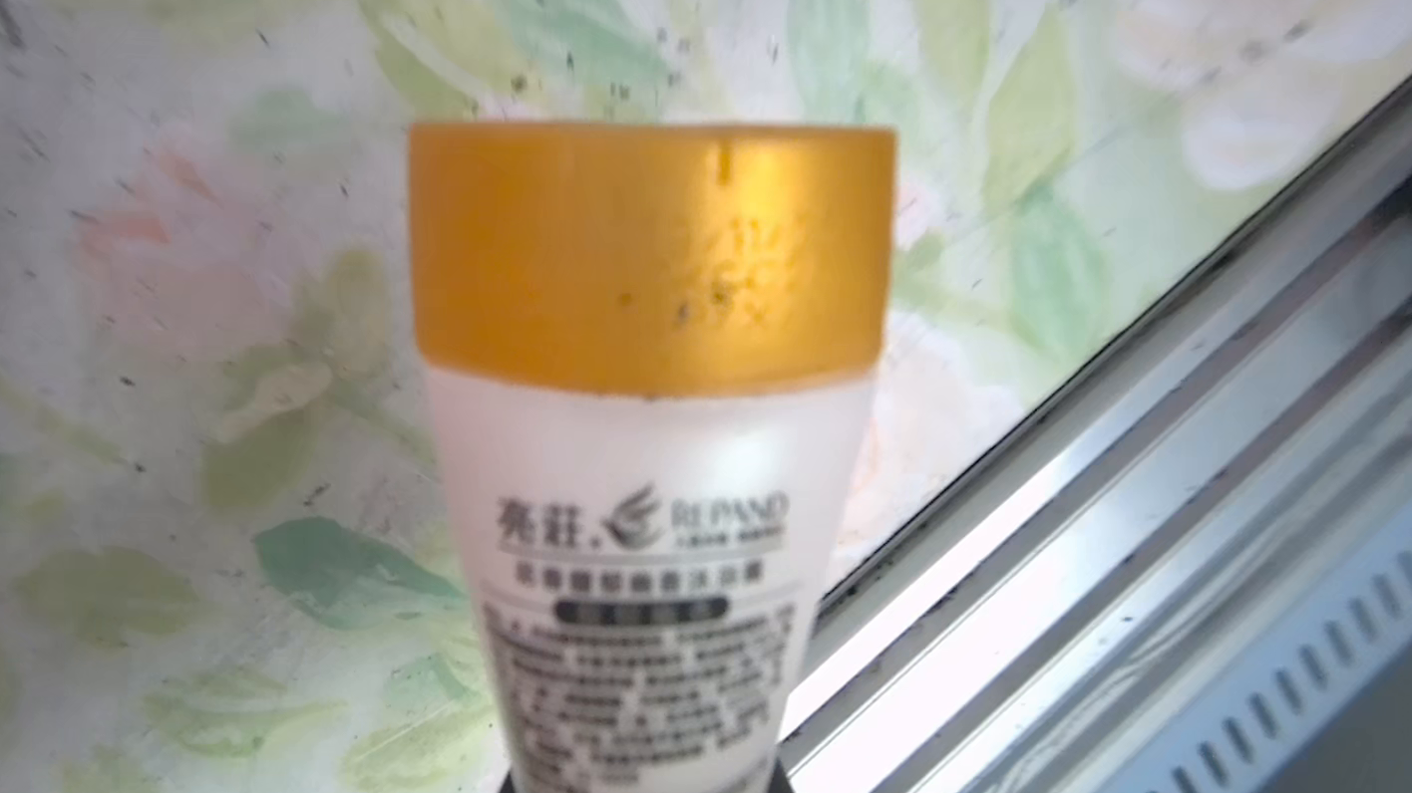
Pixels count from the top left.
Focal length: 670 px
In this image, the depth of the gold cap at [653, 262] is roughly five centimetres.
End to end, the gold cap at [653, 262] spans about four centimetres.
